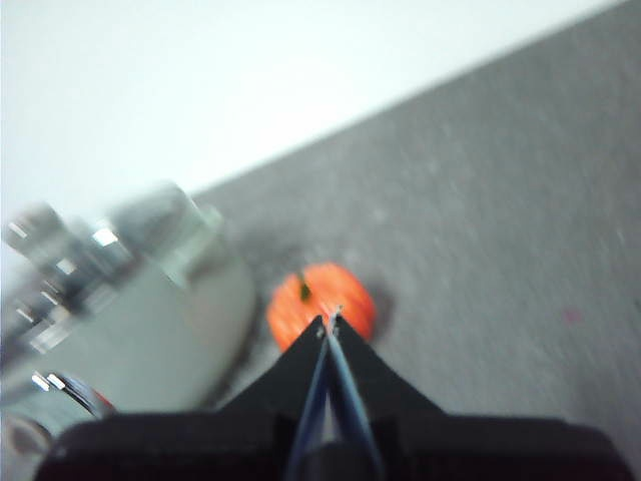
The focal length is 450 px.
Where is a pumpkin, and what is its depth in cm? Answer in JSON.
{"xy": [321, 301], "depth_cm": 33.3}
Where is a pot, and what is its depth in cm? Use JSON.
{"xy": [131, 311], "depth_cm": 32.7}
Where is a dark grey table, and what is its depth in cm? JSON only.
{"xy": [501, 200], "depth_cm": 40.3}
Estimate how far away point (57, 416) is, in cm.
32.0
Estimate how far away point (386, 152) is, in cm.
61.5
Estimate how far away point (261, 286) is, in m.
0.50
